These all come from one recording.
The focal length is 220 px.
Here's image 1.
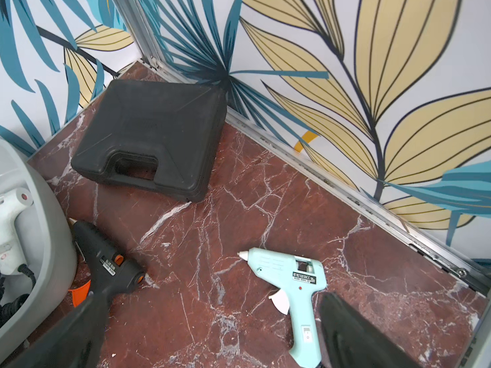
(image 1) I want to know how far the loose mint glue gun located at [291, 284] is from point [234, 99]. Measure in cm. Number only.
33.1
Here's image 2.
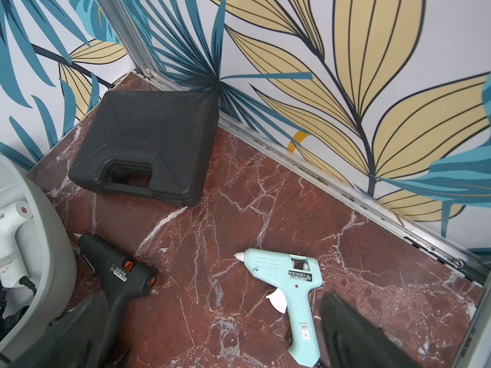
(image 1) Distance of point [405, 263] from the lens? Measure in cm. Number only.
33.2
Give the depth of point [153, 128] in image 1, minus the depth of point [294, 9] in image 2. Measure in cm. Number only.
12.3
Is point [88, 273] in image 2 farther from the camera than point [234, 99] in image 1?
no
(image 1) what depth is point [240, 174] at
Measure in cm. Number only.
38.7
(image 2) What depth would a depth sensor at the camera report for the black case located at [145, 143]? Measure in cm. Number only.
35.2
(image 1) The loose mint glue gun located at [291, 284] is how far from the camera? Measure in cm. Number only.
30.2
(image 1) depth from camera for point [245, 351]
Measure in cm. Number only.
30.0
